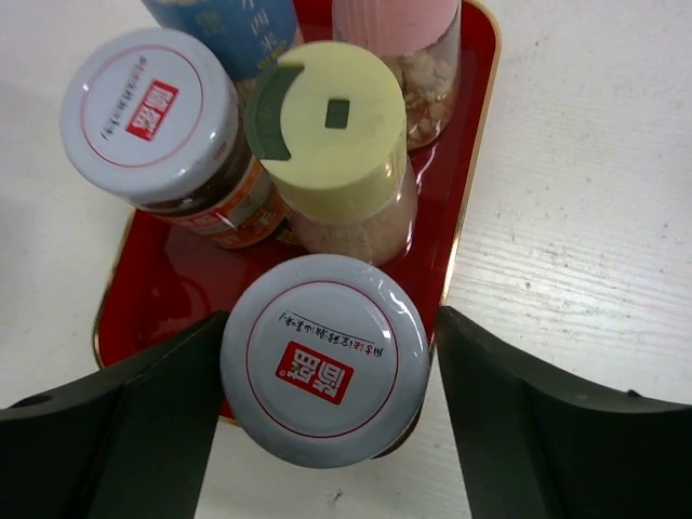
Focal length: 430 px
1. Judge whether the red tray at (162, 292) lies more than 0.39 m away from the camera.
No.
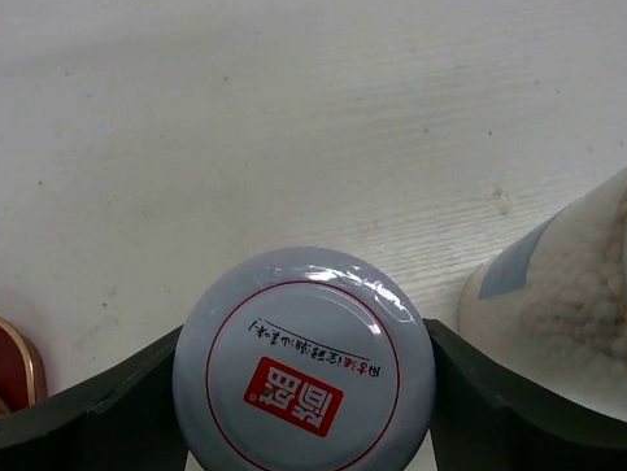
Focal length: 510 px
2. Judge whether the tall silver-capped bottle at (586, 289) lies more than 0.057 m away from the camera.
Yes.
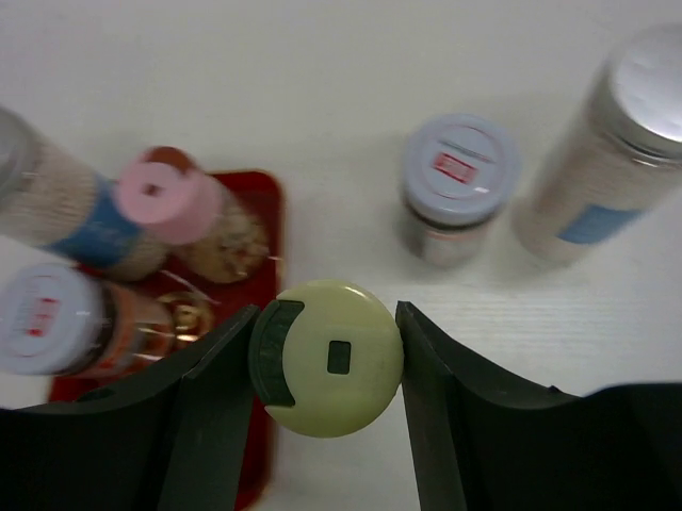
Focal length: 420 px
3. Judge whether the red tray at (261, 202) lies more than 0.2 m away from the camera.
Yes.
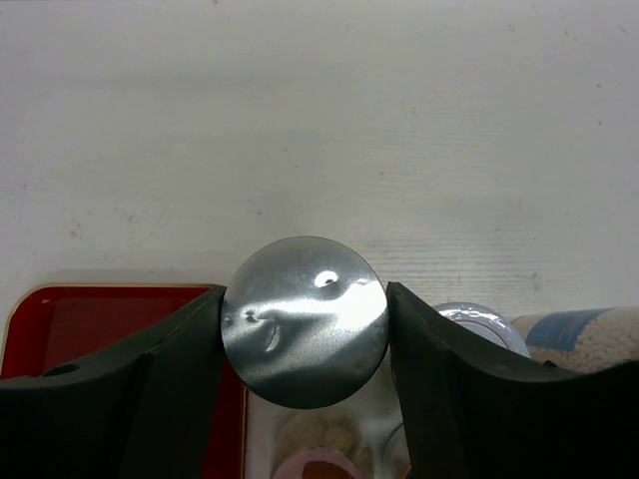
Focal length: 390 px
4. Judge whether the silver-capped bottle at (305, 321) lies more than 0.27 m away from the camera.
No.
